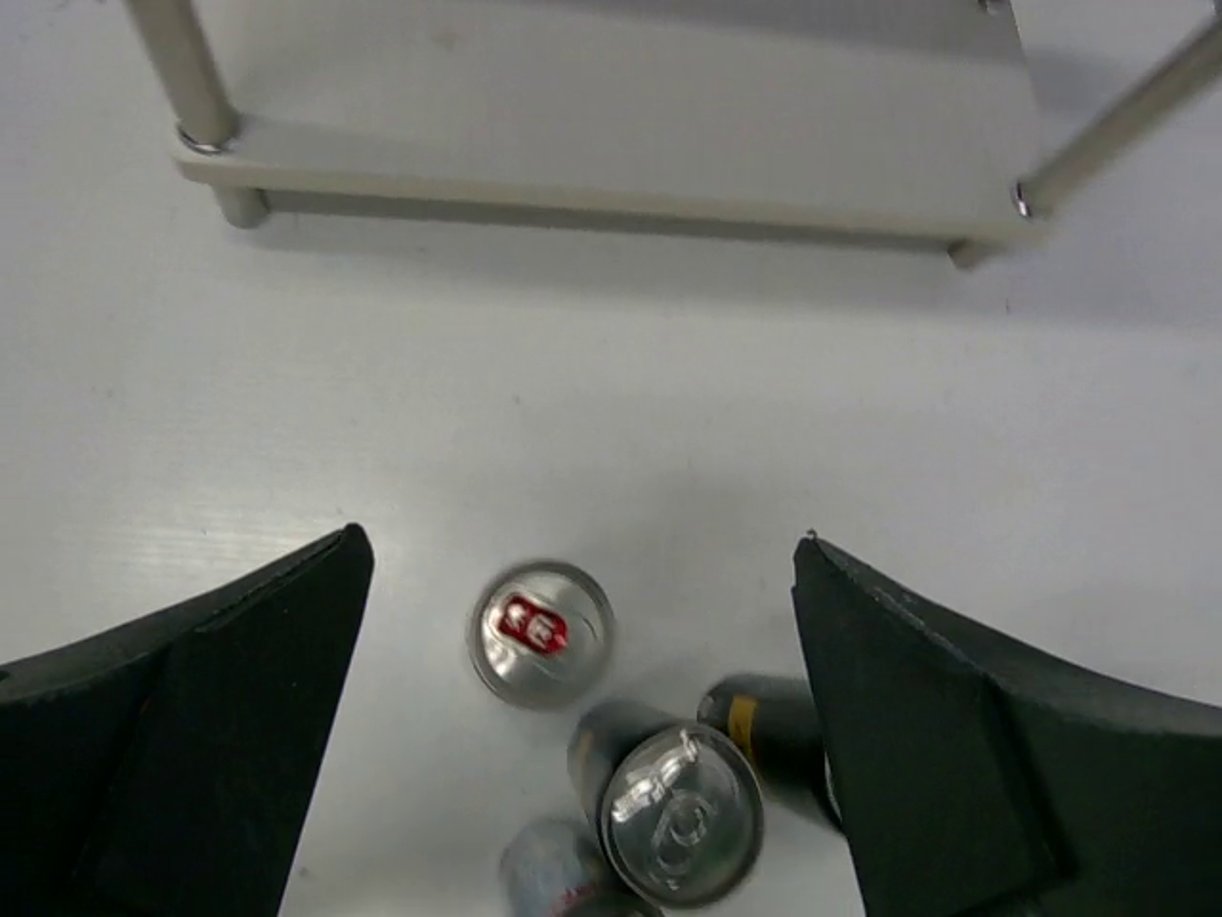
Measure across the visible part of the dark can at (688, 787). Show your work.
Actual span: about 5.4 cm
Edges: (596, 832), (746, 760)
Span in the image = sqrt((746 - 596)^2 + (832 - 760)^2) = 166 px
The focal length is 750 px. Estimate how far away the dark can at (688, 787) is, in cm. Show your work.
Depth = focal length * actual span / span in the image = 750 * 5.4 / 166 = 24.4 cm
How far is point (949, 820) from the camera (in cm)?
8.3
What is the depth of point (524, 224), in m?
0.450
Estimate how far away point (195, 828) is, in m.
0.088
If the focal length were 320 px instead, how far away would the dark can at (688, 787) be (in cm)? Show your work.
Depth = focal length * actual span / span in the image = 320 * 5.4 / 166 = 10.4 cm
